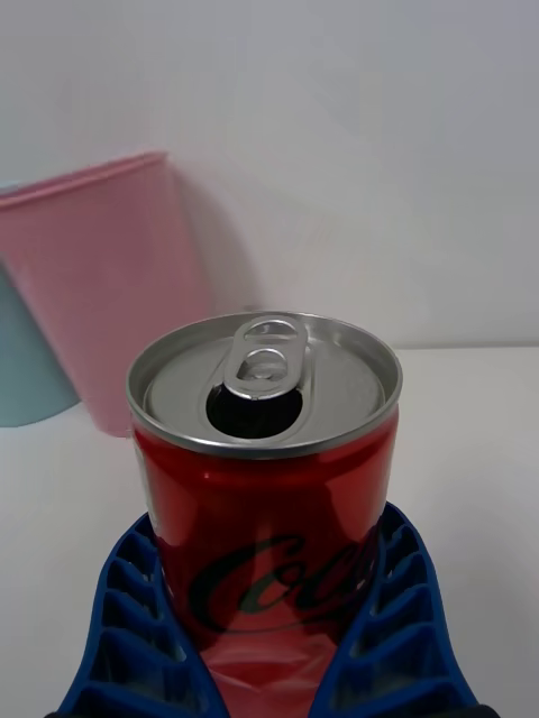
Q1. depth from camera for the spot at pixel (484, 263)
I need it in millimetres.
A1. About 373 millimetres.

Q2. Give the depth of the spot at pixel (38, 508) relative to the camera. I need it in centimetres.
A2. About 35.5 centimetres.

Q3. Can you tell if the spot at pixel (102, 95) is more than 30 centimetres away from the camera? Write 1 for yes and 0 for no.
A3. 1

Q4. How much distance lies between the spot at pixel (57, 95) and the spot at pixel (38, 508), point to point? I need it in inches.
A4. About 14.8 inches.

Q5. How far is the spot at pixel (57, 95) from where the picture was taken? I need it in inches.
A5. About 16.2 inches.

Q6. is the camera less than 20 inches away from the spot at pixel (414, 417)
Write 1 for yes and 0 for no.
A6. 1

